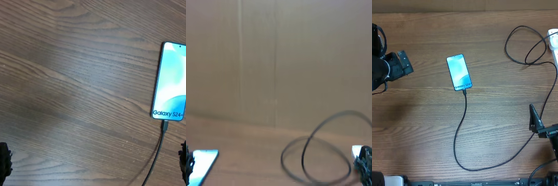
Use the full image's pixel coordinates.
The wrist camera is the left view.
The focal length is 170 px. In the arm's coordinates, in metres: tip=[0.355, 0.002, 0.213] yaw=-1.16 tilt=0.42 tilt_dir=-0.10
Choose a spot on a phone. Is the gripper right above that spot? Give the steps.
Phone: at (173, 81)
Spot straight below the gripper: (64, 100)
Error right in the picture ≈ 0.220 m
Error up in the picture ≈ 0.035 m
Picture right, in the arm's axes = (cos(yaw), sin(yaw)) = (cos(-1.16), sin(-1.16)) = (0.399, -0.917)
Picture up, in the arm's axes = (-sin(yaw), cos(yaw)) = (0.917, 0.399)
Move = error right · picture right + error up · picture up = 0.220 · (0.399, -0.917) + 0.035 · (0.917, 0.399) = (0.120, -0.188) m
Target = tip + move = (0.355, 0.002) + (0.120, -0.188) = (0.475, -0.186) m
Length of the move = √(0.120² + (-0.188)²) = 0.223 m
Lined up (within 0.02 m)? 0.223 ≥ 0.02, so no
